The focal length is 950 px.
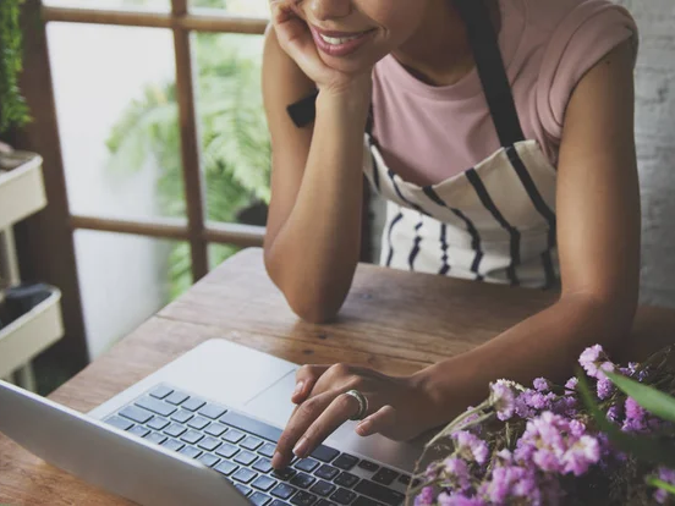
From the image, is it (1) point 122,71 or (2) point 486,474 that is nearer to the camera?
(2) point 486,474

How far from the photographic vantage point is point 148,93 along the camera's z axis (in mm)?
2405

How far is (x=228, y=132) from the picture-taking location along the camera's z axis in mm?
2307

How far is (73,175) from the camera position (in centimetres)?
221

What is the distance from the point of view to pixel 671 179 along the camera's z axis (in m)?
1.62

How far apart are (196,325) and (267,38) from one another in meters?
0.43

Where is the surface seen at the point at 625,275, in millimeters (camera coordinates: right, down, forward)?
(333, 26, 1097)

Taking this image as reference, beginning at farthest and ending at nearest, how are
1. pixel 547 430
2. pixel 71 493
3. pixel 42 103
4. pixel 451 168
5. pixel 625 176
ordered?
pixel 42 103 → pixel 451 168 → pixel 625 176 → pixel 71 493 → pixel 547 430

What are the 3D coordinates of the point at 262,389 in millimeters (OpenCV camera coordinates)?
(-82, 148, 1027)

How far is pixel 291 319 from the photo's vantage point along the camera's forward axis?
123 centimetres

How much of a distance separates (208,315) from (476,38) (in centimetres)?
50

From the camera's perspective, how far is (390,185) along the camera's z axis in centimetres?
140

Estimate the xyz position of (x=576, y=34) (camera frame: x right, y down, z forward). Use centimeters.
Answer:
(30, -27, 117)

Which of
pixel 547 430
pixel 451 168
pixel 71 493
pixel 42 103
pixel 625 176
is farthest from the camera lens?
pixel 42 103

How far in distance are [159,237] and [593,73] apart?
3.88 ft

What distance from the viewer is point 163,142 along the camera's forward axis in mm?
2489

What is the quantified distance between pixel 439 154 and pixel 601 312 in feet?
1.26

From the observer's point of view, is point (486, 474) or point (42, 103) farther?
point (42, 103)

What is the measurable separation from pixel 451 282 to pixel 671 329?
0.97 feet

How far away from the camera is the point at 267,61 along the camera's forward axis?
1.36 m

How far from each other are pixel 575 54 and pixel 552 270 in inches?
17.9

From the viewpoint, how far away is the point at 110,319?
2.41 meters

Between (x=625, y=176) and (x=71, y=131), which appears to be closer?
(x=625, y=176)
